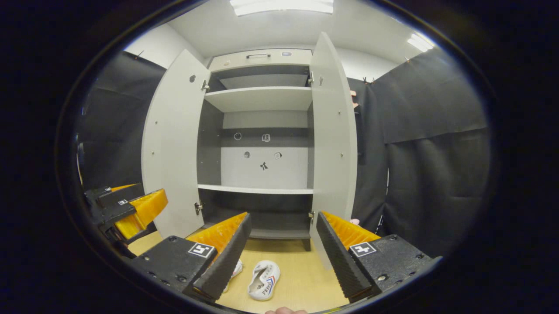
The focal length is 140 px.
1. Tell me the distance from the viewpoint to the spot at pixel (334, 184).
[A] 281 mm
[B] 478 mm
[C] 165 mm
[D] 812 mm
[A]
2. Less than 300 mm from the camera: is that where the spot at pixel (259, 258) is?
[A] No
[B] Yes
[A]
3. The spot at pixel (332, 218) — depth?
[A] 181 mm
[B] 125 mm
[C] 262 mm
[B]
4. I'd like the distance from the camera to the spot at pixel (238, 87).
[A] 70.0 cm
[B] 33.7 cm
[A]
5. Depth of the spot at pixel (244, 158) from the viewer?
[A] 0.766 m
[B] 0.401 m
[A]
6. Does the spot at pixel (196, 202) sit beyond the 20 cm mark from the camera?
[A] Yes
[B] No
[A]
